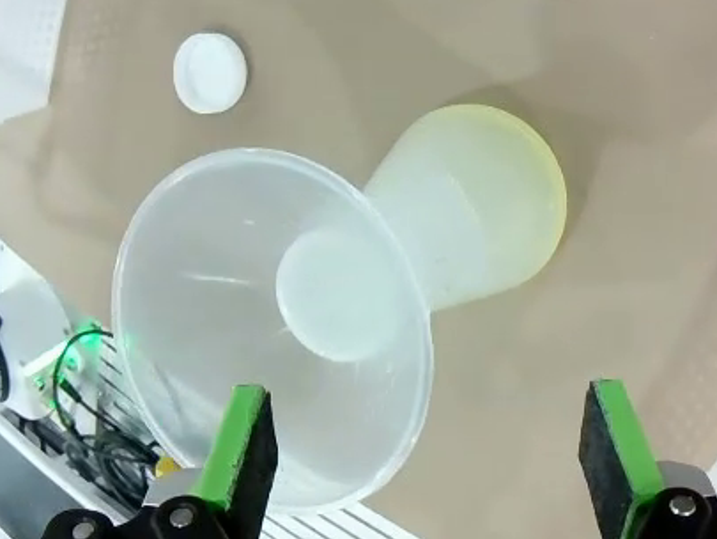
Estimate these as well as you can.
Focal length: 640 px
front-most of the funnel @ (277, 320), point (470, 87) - The funnel @ (277, 320).
